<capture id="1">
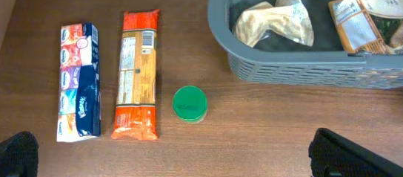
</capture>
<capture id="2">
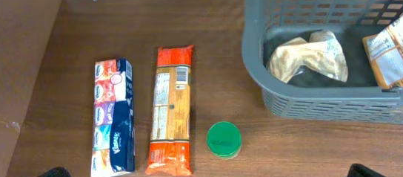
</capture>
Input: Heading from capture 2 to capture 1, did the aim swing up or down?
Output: Down
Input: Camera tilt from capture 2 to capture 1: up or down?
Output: Down
